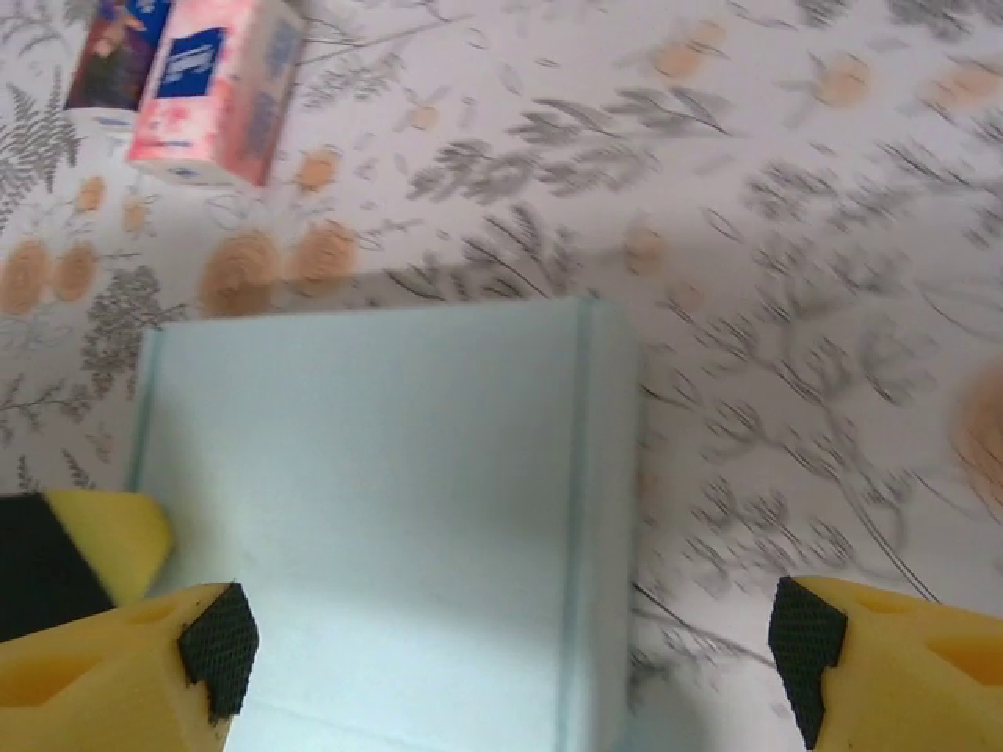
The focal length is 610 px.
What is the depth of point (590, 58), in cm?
19.9
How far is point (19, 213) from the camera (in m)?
0.315
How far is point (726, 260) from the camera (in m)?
0.170
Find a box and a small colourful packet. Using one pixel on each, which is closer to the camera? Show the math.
Box: at (409, 478), depth ≈ 14.8 cm
Small colourful packet: at (217, 93), depth ≈ 22.5 cm
Comparison: 14.8 < 22.5
Closer: box
